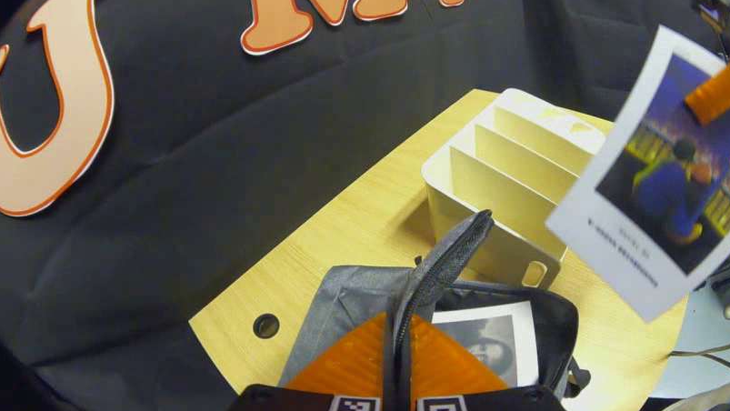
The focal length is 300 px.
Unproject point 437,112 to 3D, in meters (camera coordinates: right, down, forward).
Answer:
(0.211, -0.314, 0.797)

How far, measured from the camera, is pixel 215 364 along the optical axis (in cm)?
42.4

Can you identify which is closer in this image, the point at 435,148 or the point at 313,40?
the point at 313,40

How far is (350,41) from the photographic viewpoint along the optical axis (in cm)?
43.2

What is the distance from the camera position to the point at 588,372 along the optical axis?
0.797 feet

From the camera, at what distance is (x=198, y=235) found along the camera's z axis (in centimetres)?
43.7

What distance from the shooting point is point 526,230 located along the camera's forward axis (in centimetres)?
41.9

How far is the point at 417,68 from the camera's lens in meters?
0.61

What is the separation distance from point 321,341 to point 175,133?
0.39m

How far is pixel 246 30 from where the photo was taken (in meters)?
0.30

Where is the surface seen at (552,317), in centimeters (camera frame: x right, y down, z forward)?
(24.4, 17.3, 29.9)

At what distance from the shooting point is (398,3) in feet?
1.43

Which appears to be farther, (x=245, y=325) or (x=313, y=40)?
(x=245, y=325)

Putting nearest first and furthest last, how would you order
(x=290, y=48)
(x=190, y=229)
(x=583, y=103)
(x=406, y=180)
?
(x=290, y=48), (x=190, y=229), (x=406, y=180), (x=583, y=103)

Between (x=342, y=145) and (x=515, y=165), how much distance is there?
339 millimetres

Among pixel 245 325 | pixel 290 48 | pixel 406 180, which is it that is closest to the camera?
pixel 290 48

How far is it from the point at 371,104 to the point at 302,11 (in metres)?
0.28

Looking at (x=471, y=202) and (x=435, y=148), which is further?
(x=435, y=148)

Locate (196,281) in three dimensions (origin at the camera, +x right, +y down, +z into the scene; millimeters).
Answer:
(-328, 166, 477)

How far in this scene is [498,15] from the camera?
72.4cm

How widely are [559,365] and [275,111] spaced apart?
579 millimetres

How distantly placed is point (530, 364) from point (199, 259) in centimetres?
55.1

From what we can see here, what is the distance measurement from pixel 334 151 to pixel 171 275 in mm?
419
